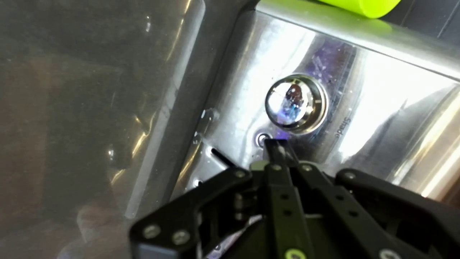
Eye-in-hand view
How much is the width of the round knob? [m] 0.039
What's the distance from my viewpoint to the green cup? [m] 0.160
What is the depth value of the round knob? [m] 0.167
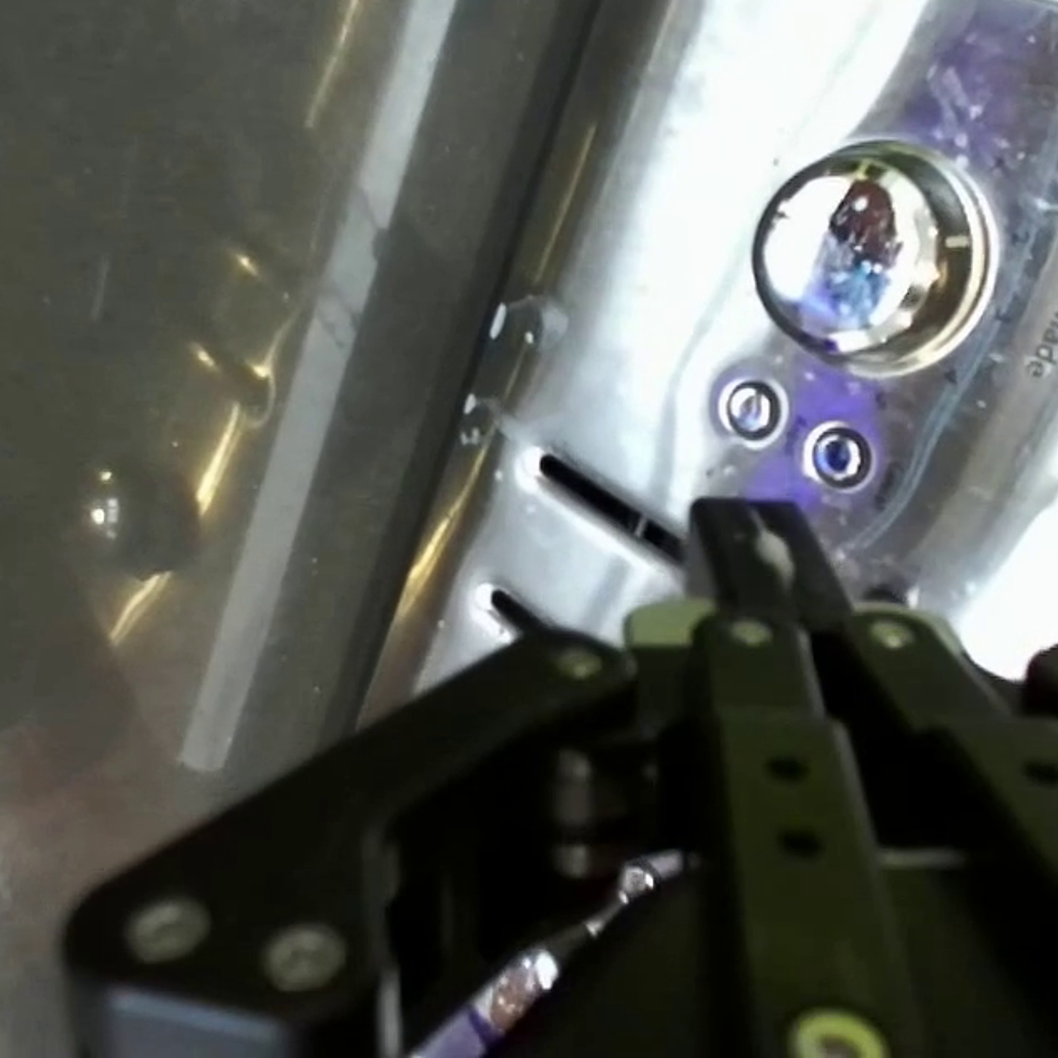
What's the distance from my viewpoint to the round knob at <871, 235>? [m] 0.199
